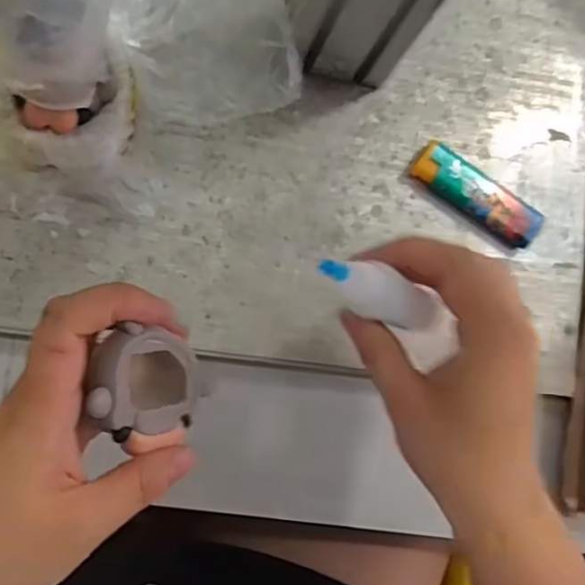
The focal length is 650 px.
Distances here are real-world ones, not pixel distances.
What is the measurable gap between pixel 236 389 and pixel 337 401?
0.058 metres

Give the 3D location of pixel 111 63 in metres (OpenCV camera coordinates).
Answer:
(-0.087, -0.109, 0.318)

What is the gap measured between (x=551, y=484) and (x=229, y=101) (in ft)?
0.926

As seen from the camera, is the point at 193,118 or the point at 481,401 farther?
the point at 193,118

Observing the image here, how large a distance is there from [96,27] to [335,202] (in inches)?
6.03

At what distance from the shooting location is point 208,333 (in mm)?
342

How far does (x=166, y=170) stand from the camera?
35.6 centimetres

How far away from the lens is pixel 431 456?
267mm

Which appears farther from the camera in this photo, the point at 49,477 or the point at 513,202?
the point at 513,202

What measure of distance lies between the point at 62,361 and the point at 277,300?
0.524 ft

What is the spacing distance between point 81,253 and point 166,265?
0.146 feet

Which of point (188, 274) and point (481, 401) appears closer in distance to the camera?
point (481, 401)

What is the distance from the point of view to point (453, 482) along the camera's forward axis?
0.871ft

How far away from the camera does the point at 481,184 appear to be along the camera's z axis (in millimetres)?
377

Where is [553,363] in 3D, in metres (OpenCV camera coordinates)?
(0.148, 0.041, 0.383)

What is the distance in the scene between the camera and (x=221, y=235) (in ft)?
1.157

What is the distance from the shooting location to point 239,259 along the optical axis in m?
0.353

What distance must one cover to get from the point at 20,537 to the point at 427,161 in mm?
282

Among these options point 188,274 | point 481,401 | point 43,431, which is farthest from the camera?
point 188,274

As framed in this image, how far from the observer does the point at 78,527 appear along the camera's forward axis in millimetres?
208

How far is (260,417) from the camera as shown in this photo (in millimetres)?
353

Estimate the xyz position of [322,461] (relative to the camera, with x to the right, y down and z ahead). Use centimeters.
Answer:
(1.7, 9.4, 36.0)

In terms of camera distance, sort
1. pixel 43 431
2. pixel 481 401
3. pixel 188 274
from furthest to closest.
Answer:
pixel 188 274 > pixel 481 401 > pixel 43 431
